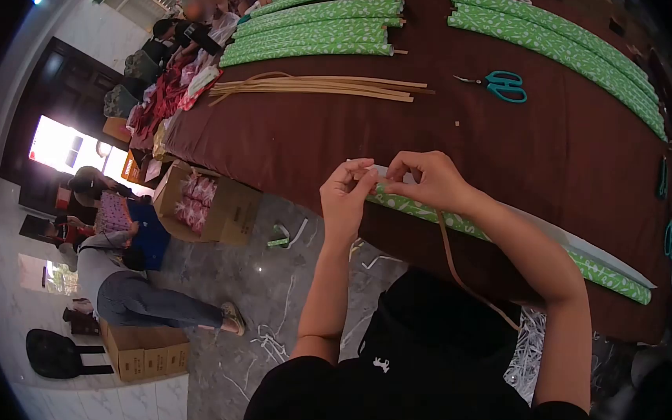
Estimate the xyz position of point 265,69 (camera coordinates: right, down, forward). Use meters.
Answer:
(-0.216, -0.431, 0.627)

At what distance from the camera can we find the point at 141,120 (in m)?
1.772

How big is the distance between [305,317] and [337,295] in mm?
73

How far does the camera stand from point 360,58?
499 mm

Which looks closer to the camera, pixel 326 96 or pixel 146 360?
pixel 326 96

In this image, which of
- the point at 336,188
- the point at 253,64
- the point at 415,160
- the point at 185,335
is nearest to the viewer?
the point at 415,160

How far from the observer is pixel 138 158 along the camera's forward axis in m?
2.156

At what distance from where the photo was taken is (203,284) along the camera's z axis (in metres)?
1.614

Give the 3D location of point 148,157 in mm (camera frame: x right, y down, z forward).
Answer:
(-1940, -561, 1895)

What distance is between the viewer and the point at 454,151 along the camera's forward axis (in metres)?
0.362

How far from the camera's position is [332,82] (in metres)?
0.505

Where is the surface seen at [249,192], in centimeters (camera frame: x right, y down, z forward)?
(-51.5, -10.3, 136.6)

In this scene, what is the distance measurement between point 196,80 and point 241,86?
0.332m

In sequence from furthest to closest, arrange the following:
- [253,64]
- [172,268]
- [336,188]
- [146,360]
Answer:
[172,268] → [146,360] → [253,64] → [336,188]

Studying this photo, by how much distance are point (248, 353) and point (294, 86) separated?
1525 mm

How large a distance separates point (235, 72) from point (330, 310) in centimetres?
81.6

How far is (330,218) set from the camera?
330 millimetres

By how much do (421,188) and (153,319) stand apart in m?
1.818

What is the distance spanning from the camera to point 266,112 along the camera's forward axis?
567mm

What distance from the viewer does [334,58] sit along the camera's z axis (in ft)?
1.750

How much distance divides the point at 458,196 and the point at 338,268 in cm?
19.3

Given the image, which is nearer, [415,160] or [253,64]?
[415,160]
